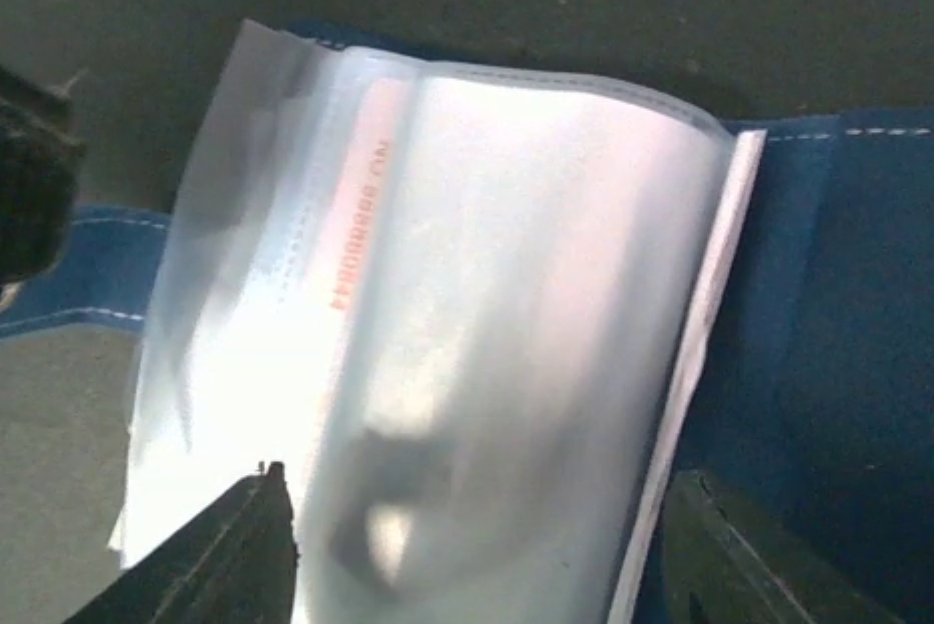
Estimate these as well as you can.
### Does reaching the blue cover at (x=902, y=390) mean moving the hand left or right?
Right.

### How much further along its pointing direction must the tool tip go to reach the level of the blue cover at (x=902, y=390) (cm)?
2.5 centimetres.

